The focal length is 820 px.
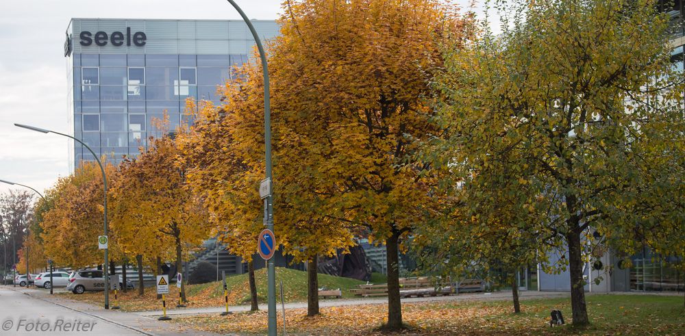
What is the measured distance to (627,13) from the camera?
675 inches

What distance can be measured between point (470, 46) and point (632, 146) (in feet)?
17.6

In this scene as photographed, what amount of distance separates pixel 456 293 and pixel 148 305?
15843 millimetres

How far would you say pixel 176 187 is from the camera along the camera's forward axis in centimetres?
3922

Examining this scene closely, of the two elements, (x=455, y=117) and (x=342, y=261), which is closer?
(x=455, y=117)

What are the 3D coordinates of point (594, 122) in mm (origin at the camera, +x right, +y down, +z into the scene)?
(5179, -928, 16875)

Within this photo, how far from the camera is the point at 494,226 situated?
17.9m

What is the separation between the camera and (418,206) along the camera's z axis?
64.7ft

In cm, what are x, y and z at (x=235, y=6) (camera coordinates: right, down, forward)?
(-217, -327, 1664)

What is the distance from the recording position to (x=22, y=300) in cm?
4728

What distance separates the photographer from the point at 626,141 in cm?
1633

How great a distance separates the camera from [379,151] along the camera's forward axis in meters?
19.9

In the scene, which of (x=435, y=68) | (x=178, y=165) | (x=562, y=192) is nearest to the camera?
(x=562, y=192)

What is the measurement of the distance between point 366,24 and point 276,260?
170 feet

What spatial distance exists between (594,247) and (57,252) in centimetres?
4853

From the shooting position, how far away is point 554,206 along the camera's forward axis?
53.7ft

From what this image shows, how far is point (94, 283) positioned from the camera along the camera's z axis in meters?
58.1

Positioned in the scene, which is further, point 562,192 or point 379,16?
point 379,16

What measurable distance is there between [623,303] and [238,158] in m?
13.4

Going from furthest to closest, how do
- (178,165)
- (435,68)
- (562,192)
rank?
(178,165), (435,68), (562,192)

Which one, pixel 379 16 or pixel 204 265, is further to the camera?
pixel 204 265

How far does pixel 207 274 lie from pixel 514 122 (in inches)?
1797

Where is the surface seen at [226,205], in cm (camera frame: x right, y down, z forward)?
(-333, 108, 2356)
